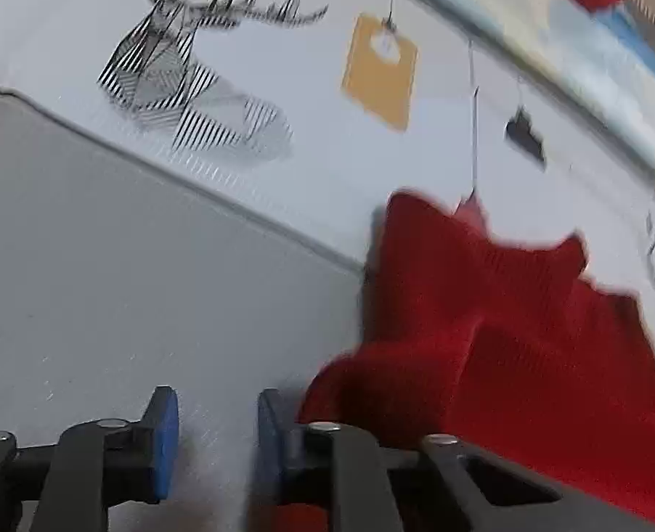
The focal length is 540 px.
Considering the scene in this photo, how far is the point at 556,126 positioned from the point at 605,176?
0.087 meters

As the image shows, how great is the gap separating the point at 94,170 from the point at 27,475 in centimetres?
20.6

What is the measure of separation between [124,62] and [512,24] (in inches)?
18.21

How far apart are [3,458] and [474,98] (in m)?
0.466

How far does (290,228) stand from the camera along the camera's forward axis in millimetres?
302

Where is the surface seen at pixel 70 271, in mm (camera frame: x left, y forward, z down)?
(117, 229, 3)

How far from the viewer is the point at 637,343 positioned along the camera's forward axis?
43.1cm

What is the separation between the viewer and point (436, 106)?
0.423m

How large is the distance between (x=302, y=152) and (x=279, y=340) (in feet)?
0.396

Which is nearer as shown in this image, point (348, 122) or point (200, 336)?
point (200, 336)

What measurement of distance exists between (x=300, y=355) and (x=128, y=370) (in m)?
0.088

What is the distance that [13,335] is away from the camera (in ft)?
0.671

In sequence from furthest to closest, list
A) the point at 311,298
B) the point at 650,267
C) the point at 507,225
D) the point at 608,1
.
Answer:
1. the point at 608,1
2. the point at 650,267
3. the point at 507,225
4. the point at 311,298

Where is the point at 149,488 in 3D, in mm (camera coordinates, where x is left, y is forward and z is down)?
(32, 92, 42)

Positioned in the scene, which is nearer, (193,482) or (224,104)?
(193,482)

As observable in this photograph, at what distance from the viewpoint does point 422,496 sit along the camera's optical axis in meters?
0.090

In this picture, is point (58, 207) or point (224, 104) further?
point (224, 104)

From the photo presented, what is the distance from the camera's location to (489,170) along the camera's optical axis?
1.411 feet

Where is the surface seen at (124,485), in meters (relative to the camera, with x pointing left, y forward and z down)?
(0.036, 0.089, 0.041)

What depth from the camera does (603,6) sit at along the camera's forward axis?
0.708 metres

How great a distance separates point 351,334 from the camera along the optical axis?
29.6 cm

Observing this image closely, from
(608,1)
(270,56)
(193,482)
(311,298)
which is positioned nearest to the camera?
(193,482)

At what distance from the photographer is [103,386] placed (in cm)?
21.8
